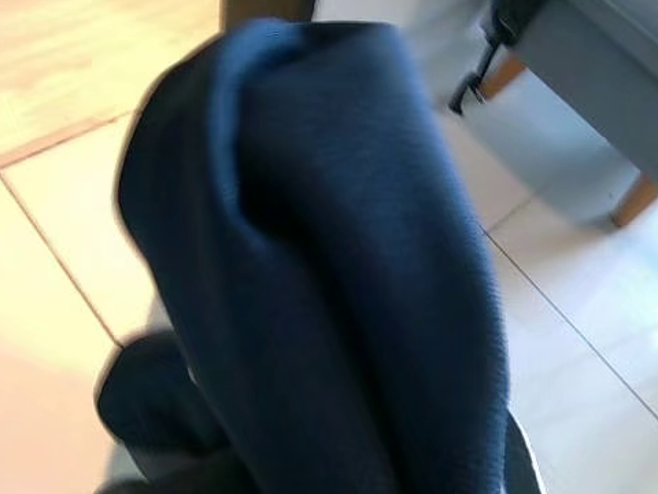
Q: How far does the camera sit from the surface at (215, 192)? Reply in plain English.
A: 0.067 m from the camera.
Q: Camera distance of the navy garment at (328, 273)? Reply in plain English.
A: The navy garment at (328, 273) sits about 0.064 m away.
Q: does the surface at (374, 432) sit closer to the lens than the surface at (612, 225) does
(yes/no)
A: Yes.
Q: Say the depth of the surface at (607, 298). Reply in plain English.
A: Roughly 0.983 m from the viewpoint.
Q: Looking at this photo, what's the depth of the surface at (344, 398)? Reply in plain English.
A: 0.062 m or so.
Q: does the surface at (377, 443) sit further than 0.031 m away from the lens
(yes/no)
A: Yes.
